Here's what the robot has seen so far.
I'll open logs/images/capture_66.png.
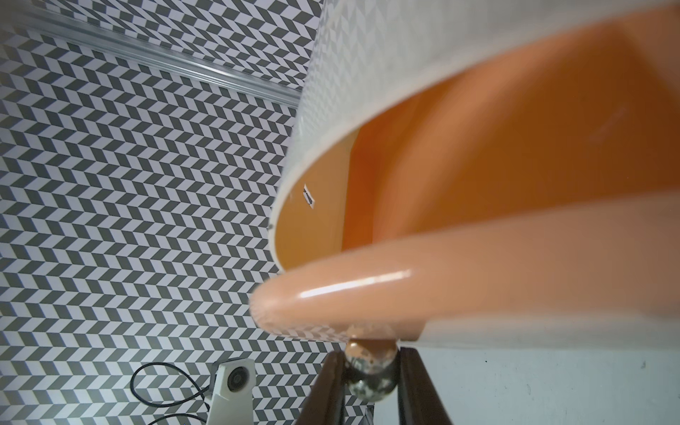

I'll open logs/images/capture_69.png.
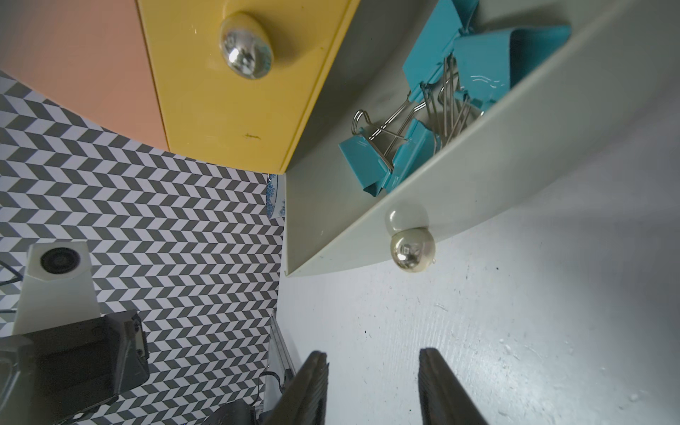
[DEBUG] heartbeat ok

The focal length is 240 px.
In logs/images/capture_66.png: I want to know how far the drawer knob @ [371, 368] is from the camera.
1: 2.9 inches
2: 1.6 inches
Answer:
1
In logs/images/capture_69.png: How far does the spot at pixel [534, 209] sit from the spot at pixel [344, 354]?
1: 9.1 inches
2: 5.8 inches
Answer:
1
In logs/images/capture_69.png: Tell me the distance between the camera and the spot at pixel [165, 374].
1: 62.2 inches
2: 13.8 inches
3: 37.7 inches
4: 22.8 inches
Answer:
4
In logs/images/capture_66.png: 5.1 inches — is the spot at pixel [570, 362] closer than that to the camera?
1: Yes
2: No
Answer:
2
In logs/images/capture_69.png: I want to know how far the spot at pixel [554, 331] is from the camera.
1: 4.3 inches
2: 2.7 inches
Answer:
1
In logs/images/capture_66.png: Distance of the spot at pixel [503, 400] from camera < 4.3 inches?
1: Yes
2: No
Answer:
2
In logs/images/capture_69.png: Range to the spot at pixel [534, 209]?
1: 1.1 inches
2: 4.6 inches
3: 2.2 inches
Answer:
2
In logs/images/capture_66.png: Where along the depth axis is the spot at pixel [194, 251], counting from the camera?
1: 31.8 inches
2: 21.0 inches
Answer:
2
